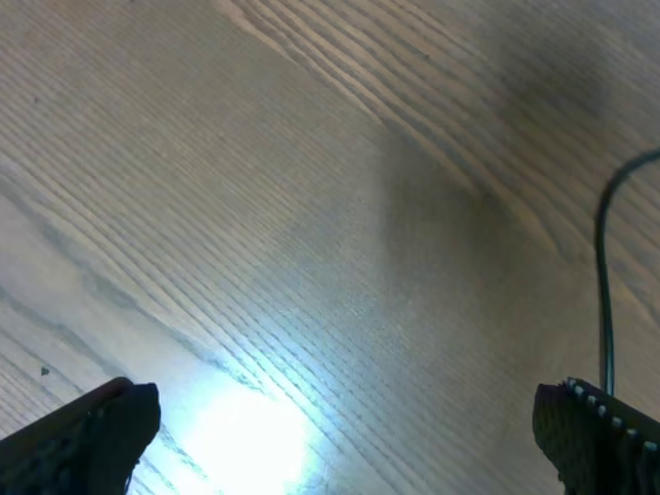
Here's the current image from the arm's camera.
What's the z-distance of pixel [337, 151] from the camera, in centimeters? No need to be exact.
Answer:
29
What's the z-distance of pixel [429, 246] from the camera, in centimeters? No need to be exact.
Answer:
28
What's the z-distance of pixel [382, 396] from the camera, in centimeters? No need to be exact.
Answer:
28
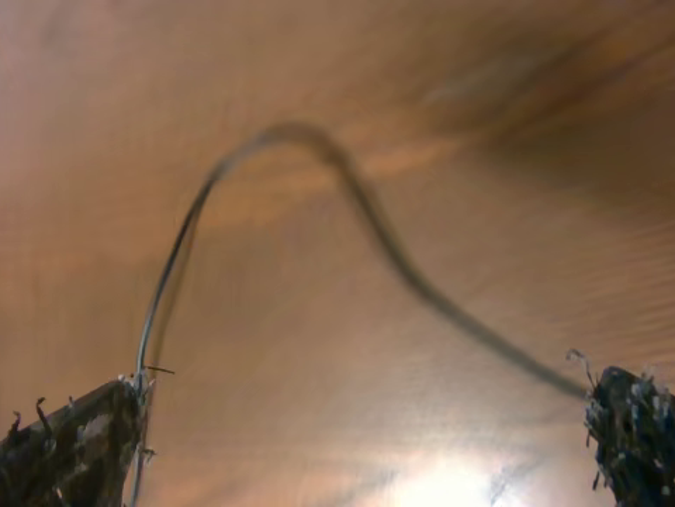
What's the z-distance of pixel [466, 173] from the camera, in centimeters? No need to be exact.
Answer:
28
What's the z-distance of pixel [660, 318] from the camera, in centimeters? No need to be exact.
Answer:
23
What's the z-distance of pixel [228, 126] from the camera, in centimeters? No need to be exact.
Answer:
35
